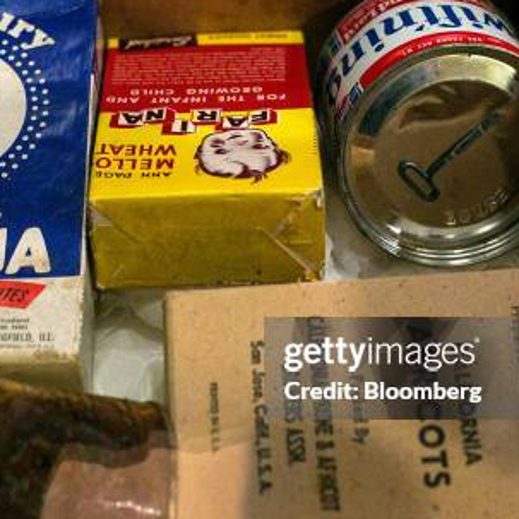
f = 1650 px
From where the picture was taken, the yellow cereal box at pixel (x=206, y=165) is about 71.7 cm away.
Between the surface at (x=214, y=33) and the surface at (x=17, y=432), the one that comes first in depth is the surface at (x=17, y=432).
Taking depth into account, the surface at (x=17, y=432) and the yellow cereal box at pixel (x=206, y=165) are 16.0 cm apart.
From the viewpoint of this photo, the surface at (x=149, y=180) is 71.2 cm away.
